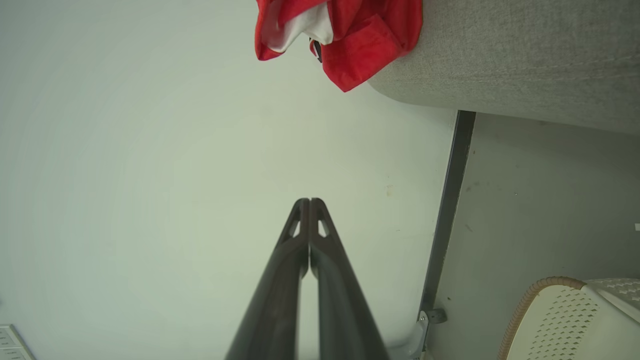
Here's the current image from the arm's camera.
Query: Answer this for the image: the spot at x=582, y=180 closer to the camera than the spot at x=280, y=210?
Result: Yes
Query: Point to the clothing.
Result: x=350, y=35
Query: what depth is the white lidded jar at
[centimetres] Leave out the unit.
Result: White lidded jar not visible
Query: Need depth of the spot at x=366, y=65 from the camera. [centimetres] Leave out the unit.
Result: 23.4
